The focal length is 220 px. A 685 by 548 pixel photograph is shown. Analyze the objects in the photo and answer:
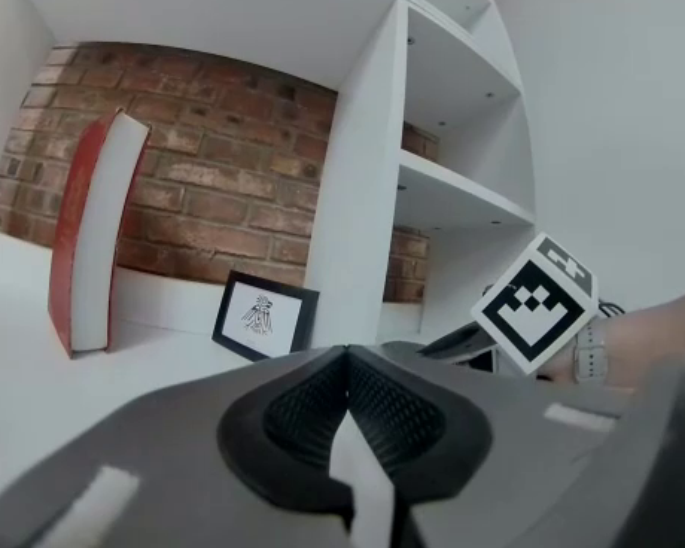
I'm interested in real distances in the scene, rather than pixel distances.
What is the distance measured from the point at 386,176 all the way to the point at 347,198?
0.07 metres

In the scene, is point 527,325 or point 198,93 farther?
point 198,93

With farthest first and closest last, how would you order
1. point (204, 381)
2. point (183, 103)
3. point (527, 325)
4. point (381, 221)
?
point (183, 103)
point (381, 221)
point (527, 325)
point (204, 381)

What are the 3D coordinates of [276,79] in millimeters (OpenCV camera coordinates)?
(-157, -433, 384)

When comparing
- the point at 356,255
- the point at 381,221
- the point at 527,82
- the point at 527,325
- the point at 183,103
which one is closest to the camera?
the point at 527,325

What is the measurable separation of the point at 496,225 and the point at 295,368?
36.3cm

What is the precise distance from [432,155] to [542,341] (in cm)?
61.7

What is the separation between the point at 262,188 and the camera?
1.364ft

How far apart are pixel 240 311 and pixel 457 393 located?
31.0cm

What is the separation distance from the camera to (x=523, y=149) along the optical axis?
0.27m

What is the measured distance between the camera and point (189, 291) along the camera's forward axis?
1.054 feet

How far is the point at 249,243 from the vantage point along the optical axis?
1.379 feet

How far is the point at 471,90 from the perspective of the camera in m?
0.28

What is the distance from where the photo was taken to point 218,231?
1.293 ft

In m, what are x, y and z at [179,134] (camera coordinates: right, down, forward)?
(-0.327, -0.261, 0.334)

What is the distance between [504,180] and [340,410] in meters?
0.41

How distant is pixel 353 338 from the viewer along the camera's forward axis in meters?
0.19

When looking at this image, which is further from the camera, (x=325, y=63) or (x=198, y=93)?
(x=198, y=93)

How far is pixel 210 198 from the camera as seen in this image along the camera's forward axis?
1.247 ft

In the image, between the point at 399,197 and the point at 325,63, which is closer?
the point at 399,197

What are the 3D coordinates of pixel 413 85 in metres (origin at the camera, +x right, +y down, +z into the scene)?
(0.129, -0.339, 0.310)

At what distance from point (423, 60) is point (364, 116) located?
189 millimetres

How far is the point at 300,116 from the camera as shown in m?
0.42
